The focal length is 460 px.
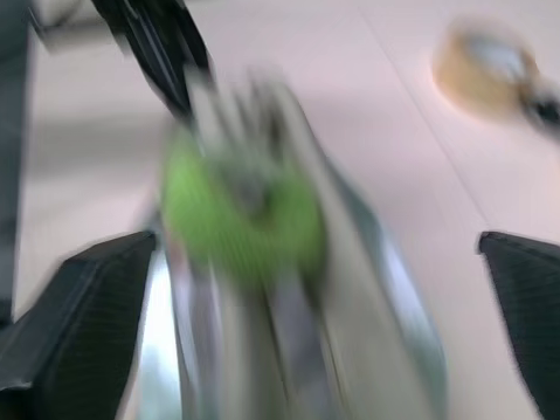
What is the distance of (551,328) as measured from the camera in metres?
0.076

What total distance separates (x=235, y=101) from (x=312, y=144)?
1.76 inches

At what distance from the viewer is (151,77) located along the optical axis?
255 millimetres

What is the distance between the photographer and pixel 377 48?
555mm

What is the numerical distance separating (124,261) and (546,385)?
74 mm

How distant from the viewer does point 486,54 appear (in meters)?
0.541

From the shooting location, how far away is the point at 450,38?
0.592 metres

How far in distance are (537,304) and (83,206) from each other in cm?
34.5

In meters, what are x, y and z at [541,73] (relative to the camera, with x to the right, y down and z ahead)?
(0.320, -0.168, 0.566)

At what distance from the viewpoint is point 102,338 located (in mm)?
70

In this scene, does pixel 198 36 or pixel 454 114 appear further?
pixel 454 114

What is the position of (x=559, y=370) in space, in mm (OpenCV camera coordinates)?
(44, 26, 73)

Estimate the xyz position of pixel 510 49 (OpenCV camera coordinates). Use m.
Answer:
(0.263, -0.183, 0.528)

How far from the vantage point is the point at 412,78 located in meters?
0.529

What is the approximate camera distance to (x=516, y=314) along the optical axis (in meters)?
0.088

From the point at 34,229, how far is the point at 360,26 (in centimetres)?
44.2

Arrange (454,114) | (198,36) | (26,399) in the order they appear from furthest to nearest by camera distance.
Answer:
(454,114) > (198,36) > (26,399)

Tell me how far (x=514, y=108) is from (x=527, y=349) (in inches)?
20.08

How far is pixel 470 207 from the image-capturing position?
42.0 cm

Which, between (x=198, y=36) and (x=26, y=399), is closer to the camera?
(x=26, y=399)

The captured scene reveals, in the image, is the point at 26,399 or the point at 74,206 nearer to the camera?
the point at 26,399

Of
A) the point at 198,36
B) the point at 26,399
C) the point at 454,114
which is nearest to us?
the point at 26,399

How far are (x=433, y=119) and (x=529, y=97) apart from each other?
0.410 feet
